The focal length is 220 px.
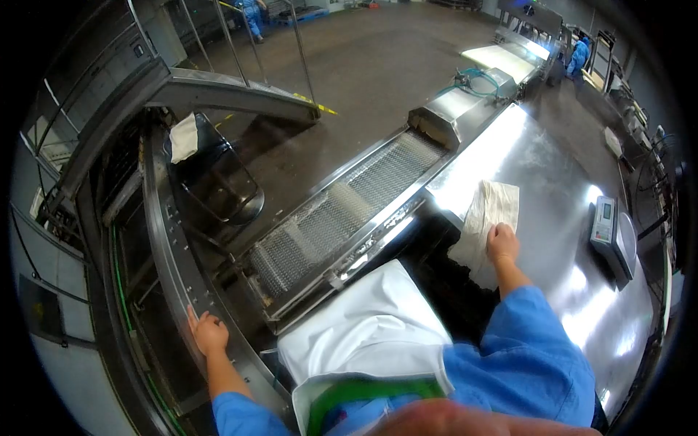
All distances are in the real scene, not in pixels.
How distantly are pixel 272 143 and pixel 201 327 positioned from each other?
5.387ft

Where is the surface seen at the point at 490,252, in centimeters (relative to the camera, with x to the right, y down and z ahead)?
(35.7, 8.7, 47.3)

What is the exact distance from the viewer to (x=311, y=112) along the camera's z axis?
65.44 inches

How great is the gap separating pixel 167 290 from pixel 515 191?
1041 millimetres

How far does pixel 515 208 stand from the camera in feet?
1.64

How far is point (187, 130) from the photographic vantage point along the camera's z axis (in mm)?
930

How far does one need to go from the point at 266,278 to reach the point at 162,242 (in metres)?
0.39

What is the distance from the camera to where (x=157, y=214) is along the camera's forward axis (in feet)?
1.90

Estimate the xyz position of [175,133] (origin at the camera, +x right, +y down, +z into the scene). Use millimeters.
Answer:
(-954, -469, 891)

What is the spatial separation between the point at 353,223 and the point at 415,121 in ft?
1.34

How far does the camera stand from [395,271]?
2.176 ft

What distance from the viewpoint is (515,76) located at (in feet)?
2.58

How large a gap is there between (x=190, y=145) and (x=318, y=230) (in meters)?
0.98

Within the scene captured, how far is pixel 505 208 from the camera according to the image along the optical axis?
0.50 meters

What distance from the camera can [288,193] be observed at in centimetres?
150.2

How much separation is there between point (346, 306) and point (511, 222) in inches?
21.46

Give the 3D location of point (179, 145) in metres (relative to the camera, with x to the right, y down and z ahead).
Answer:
(-0.923, -0.400, 0.909)

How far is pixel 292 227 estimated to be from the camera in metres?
0.60
